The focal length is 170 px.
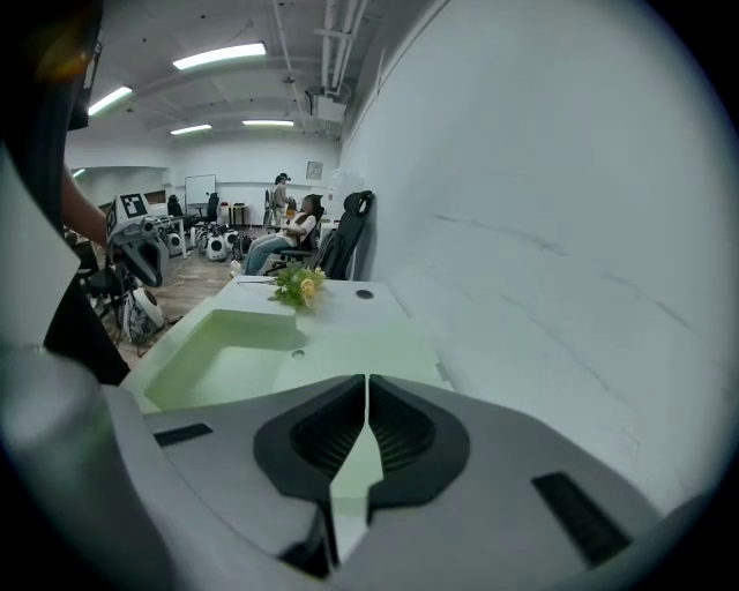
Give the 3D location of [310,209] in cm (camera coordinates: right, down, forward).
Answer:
(-82.3, -107.4, 213.7)

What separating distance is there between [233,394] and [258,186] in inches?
222.82

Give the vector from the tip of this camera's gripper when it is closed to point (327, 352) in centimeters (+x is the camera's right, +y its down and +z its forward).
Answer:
(-8.6, 7.9, 24.1)

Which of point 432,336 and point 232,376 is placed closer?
point 232,376

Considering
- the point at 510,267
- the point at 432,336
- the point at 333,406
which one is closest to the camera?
the point at 333,406

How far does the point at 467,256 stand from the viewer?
1.102 feet

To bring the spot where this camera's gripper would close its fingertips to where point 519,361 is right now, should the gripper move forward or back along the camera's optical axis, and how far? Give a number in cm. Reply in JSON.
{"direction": "forward", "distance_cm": 10.3}

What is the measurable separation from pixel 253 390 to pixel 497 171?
0.583 metres

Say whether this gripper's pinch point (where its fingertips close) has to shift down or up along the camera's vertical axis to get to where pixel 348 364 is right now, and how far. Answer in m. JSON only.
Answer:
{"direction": "down", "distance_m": 0.095}

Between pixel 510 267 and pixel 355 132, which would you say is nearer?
pixel 510 267

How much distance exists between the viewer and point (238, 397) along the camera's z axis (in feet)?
0.710

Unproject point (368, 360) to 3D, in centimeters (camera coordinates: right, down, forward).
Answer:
(-0.6, 14.8, 34.7)

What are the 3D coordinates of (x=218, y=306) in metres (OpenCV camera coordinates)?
(-0.349, 0.038, 0.323)

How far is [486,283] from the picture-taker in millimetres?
286

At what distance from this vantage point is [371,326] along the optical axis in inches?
18.27

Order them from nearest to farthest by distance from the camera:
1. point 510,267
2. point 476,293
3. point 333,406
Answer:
point 333,406 < point 510,267 < point 476,293

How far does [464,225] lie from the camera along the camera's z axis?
340mm

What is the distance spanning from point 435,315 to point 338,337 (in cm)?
24.7

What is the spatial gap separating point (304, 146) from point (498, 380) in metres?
6.051

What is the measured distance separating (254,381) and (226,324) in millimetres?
164

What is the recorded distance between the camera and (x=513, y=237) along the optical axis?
0.232 metres

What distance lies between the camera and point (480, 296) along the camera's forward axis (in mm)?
298

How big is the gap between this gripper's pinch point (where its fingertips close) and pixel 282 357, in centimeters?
28.1

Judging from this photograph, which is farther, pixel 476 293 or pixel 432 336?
pixel 432 336

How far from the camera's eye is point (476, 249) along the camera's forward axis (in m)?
0.311

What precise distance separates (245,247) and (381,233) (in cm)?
269.4

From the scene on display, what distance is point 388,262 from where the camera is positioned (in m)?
0.761
